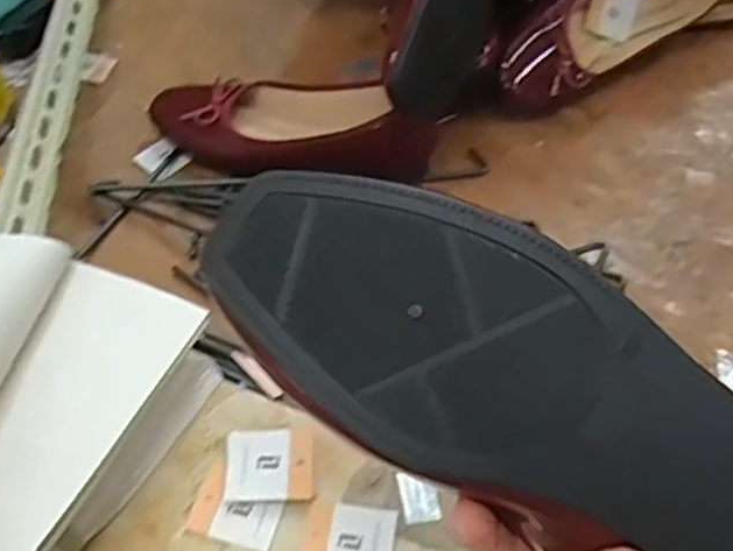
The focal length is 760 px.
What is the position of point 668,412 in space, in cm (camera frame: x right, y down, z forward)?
(8.6, 3.9, 22.0)

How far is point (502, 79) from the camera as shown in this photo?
2.156 feet

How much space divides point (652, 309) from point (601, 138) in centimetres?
19.8

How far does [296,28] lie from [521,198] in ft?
1.026

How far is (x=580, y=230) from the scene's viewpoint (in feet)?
2.016

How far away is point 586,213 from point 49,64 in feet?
1.505

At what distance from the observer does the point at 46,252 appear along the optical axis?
449 millimetres

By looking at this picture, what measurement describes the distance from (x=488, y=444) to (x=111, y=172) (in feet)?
1.701

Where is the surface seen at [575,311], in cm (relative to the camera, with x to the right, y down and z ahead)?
(5.9, 1.0, 21.9)

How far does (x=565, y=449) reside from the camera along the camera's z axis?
21.9 centimetres

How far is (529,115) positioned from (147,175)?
339mm

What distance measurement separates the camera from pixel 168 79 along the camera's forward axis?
0.735m

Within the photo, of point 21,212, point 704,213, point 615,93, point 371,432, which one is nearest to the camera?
point 371,432

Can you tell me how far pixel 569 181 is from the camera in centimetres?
64.5

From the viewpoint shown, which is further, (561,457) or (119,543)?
(119,543)

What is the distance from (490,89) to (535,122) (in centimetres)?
6.3

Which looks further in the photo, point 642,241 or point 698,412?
point 642,241

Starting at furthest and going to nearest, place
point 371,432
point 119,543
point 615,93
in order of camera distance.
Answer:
point 615,93 > point 119,543 > point 371,432

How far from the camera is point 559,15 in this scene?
2.140ft

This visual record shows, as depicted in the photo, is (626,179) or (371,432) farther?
(626,179)

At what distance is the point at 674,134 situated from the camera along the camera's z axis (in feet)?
2.222

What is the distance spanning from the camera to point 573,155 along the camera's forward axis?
26.12 inches

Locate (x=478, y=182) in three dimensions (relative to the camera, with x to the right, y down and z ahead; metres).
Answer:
(0.093, -0.078, 0.638)
